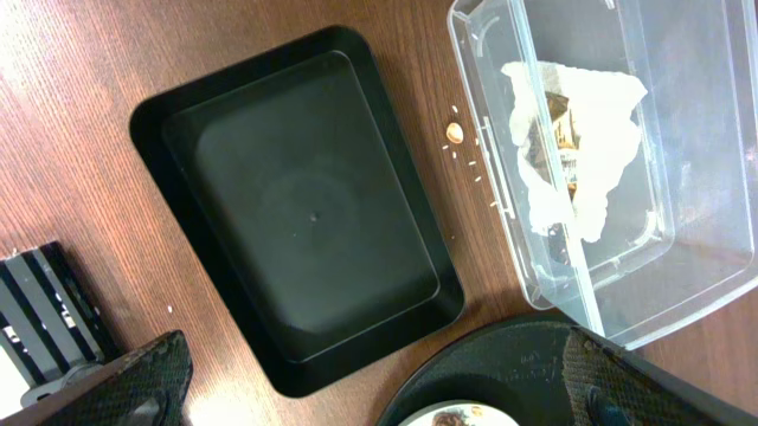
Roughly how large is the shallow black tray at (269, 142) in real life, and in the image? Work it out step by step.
True span: about 28.2 cm
Opposite edges: (236, 65), (382, 356)
Span in the image = sqrt((382 - 236)^2 + (356 - 65)^2) = 326 px
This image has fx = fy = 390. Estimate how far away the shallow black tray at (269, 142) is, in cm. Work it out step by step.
Distance from the camera = focal length * true span / span in the image = 390 * 28.2 / 326 = 33.7 cm
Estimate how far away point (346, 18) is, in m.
0.324
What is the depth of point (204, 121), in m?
0.315
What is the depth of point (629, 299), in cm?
36.9
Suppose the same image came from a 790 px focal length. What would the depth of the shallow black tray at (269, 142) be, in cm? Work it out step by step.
Distance from the camera = focal length * true span / span in the image = 790 * 28.2 / 326 = 68.3 cm
